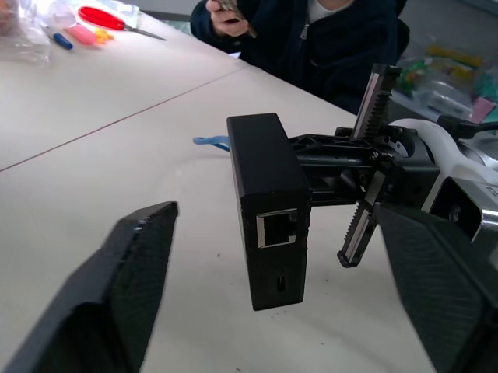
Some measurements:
Length of the small black box at pixel (268, 179) (longest side) in centimetres? Format: JSON
Answer:
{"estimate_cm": 8.3}
Before I pick it up, is the small black box at pixel (268, 179) wider than 4.9cm? Format: JSON
Answer:
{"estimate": false}
